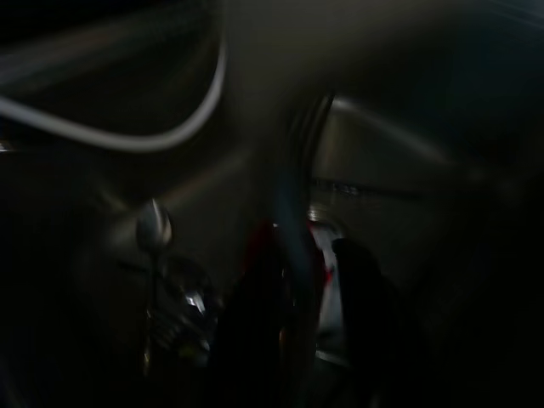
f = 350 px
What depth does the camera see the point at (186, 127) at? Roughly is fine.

34 cm

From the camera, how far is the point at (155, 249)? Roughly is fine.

37 cm

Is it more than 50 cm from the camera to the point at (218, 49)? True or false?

false

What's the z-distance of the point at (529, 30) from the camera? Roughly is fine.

35 cm

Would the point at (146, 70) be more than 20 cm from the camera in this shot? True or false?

true

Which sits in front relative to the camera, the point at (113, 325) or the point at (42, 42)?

the point at (42, 42)

